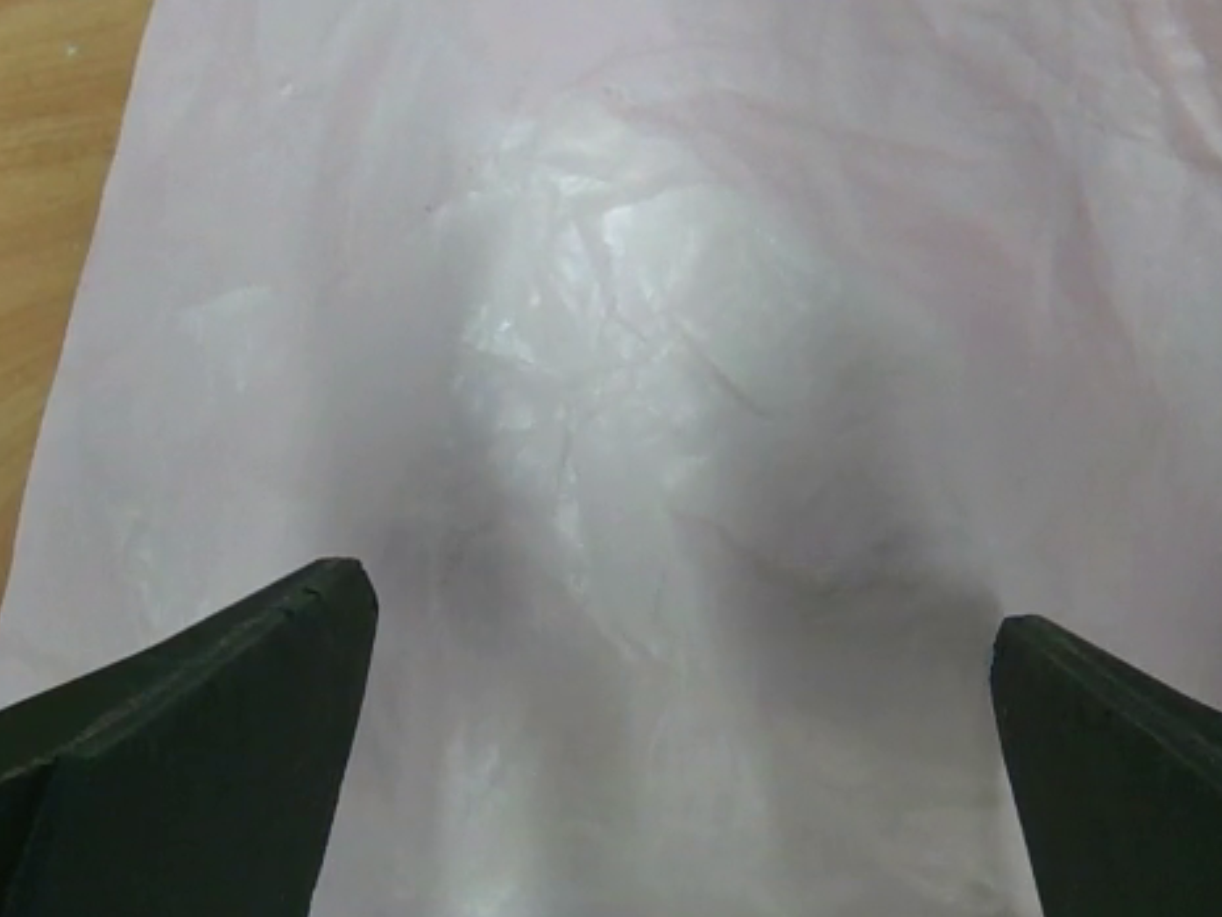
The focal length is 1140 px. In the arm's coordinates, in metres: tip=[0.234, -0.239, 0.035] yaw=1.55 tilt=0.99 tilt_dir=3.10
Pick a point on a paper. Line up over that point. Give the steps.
Paper: at (797, 258)
Going straight down, the gripper lands at: (657, 631)
Gap right in the image ≈ 0.021 m
Gap up in the image ≈ 0.058 m
Image right, in the arm's axes = (cos(yaw), sin(yaw)) = (cos(1.55), sin(1.55)) = (0.021, 1.000)
Image up, in the arm's axes = (-sin(yaw), cos(yaw)) = (-1.000, 0.021)
Move = gap right × image right + gap up × image up = 0.021 × (0.021, 1.000) + 0.058 × (-1.000, 0.021) = (-0.058, 0.022) m
Target = tip + move = (0.234, -0.239) + (-0.058, 0.022) = (0.176, -0.217) m
Distance to move = √((-0.058)² + 0.022²) = 0.062 m
Lined up before the move (within 0.02 m)? 0.062 ≥ 0.02, so no
